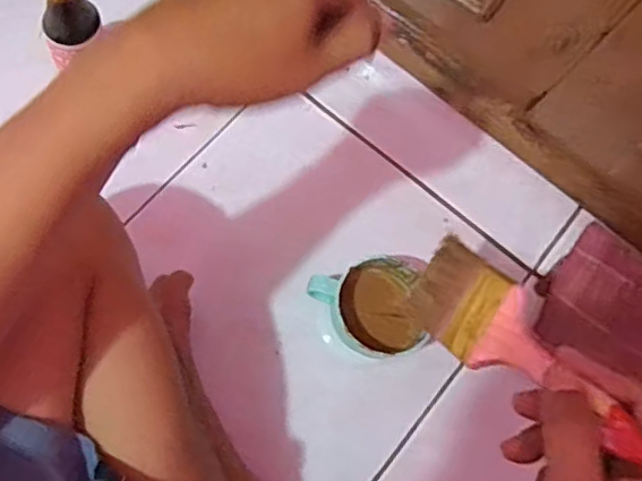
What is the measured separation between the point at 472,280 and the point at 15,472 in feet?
0.954

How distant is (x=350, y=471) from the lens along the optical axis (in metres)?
0.574

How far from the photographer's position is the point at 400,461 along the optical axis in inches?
22.87

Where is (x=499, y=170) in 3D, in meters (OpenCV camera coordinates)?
(0.163, -0.069, 0.666)

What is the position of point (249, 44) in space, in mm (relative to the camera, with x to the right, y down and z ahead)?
(-31, -83, 275)

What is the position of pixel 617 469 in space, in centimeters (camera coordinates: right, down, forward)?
(12.8, 10.1, 33.6)

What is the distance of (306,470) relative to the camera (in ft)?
1.861

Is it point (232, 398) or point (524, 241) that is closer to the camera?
point (232, 398)

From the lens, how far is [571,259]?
656mm

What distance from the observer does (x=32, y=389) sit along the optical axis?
346 millimetres

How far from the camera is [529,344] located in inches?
15.89

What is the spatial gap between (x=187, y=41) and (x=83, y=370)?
21.8 centimetres

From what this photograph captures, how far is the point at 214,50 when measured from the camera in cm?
26.6

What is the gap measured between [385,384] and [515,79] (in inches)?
11.88

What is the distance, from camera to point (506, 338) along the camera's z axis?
16.25 inches

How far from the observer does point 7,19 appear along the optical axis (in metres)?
0.636

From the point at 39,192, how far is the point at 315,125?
0.421m

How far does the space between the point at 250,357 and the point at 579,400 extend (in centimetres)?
29.0

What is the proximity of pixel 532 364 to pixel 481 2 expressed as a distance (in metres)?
0.328

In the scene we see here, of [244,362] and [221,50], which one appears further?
[244,362]

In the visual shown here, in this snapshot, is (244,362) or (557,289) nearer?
(244,362)

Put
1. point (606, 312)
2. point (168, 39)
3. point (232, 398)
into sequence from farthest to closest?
point (606, 312), point (232, 398), point (168, 39)

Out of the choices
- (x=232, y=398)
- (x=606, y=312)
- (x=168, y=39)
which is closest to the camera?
(x=168, y=39)
